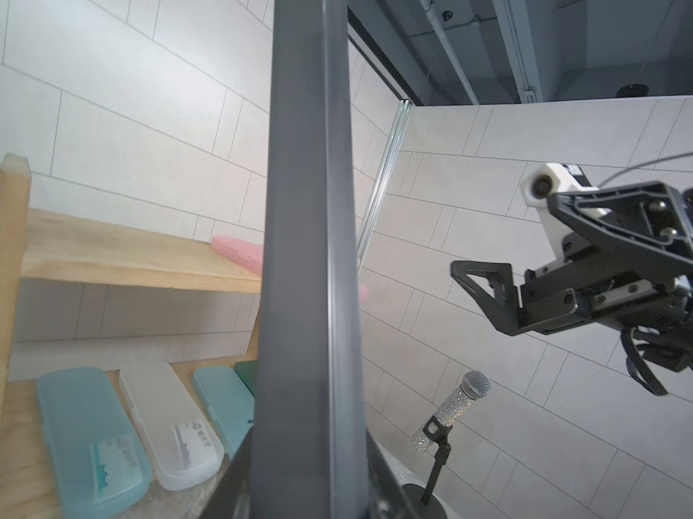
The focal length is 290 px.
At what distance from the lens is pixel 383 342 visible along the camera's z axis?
0.911 meters

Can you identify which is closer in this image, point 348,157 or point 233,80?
point 348,157

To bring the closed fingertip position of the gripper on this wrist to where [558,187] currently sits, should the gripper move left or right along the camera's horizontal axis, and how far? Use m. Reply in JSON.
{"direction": "right", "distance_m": 0.215}

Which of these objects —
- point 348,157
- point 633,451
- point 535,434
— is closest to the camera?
point 348,157

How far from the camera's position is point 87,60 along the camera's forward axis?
381 millimetres

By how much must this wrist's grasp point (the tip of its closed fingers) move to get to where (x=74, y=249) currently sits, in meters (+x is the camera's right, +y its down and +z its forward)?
(-0.213, -0.063, 0.123)

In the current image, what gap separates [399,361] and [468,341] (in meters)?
0.203

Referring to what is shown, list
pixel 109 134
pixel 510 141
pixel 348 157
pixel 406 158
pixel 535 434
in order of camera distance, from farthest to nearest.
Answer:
pixel 406 158 > pixel 510 141 > pixel 535 434 > pixel 109 134 > pixel 348 157

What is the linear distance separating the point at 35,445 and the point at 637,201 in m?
0.575

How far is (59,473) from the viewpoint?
9.05 inches

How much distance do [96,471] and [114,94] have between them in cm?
47.3

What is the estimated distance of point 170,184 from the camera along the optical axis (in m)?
0.504

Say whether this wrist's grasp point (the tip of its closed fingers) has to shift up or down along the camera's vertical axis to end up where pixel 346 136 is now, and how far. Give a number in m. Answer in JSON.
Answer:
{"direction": "up", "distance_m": 0.096}

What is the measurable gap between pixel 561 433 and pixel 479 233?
45.1 cm

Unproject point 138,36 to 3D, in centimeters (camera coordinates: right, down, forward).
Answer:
(-31.4, -31.5, 41.7)

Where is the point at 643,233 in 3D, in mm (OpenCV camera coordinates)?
(204, -16, 231)

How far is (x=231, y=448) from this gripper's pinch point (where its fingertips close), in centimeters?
31.6

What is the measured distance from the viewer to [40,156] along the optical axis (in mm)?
368

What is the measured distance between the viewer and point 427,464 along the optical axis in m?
0.804

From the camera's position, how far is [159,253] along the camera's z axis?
11.30 inches

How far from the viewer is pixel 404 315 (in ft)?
2.909

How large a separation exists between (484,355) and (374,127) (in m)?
0.646

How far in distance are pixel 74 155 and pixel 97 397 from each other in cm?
33.2

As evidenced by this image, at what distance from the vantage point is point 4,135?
0.338 metres

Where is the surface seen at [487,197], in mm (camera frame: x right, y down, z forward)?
(359, -148, 811)

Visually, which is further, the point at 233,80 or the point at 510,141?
the point at 510,141

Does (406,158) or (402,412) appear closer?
(402,412)
